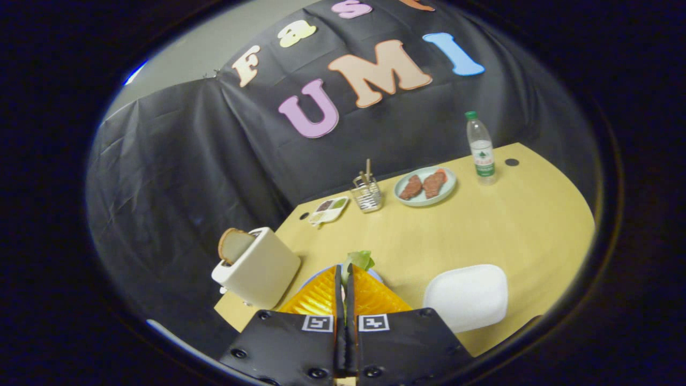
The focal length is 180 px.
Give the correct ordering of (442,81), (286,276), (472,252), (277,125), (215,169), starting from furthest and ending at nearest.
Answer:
(277,125)
(215,169)
(442,81)
(286,276)
(472,252)

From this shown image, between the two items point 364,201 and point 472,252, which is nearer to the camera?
point 472,252

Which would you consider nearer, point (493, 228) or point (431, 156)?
point (493, 228)

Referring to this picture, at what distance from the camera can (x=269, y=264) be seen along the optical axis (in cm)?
37.2

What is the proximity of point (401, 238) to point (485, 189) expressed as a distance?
11.50 inches

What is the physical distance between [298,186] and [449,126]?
0.892 metres

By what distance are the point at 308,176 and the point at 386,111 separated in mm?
579

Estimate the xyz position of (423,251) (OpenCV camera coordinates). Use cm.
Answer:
(15.8, 12.7, 33.8)

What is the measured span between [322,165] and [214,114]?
79.3 cm

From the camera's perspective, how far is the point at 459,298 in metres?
0.200

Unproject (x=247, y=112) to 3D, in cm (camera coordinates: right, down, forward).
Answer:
(-60.8, -60.1, 79.3)

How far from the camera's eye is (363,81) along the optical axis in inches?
23.02

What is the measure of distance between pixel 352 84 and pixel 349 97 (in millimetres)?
71

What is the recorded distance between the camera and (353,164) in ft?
2.857

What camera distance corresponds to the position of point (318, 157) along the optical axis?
903 mm

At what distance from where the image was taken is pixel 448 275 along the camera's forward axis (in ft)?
0.809

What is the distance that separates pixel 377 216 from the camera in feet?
1.741

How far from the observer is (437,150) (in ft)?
2.264

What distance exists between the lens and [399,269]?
327mm

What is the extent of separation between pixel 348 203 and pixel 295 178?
1.574ft

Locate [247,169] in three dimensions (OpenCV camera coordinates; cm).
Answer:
(-58.3, -20.0, 87.9)

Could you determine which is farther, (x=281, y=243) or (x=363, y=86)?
(x=363, y=86)

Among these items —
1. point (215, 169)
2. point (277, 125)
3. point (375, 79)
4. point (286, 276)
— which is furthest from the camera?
point (277, 125)
